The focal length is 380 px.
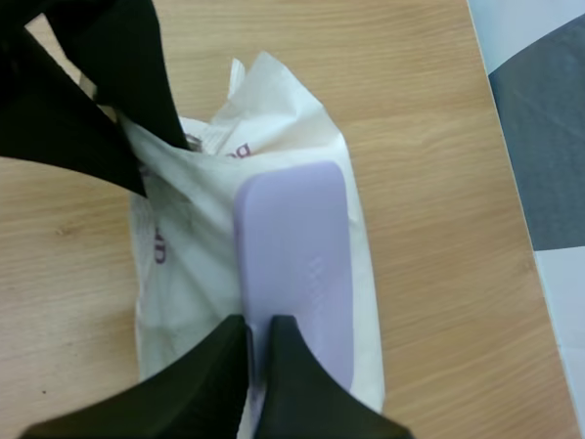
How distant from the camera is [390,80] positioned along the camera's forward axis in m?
0.279

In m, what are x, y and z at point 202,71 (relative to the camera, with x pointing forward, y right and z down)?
(0.240, -0.057, -0.093)

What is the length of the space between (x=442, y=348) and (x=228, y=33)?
0.267 m

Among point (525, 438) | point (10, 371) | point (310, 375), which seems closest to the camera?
point (310, 375)

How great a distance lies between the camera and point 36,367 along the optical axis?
168 mm

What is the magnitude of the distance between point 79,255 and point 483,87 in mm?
310

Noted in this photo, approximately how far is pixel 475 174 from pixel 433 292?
100mm

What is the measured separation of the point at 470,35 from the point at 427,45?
0.044 m

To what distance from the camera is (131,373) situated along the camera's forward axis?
0.584ft

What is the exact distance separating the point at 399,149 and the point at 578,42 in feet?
0.448

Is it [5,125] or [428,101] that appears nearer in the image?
[5,125]

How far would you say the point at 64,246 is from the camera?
0.573 ft

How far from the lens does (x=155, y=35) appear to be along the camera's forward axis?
94 millimetres

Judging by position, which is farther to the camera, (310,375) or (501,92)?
(501,92)

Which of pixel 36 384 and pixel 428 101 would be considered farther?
pixel 428 101

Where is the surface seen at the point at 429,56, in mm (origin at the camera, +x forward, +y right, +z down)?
(291, 106, -127)

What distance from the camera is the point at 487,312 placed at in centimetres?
29.0

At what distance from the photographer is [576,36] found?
25.3cm

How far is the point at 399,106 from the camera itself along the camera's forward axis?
0.919ft

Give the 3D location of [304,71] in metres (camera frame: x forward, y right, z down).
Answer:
(0.260, 0.008, -0.101)

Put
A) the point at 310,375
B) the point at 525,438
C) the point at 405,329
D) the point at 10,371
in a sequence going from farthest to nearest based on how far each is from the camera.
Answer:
the point at 525,438 → the point at 405,329 → the point at 10,371 → the point at 310,375

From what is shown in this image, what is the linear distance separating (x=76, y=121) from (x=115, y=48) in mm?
26

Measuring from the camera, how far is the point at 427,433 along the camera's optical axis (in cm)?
27.0
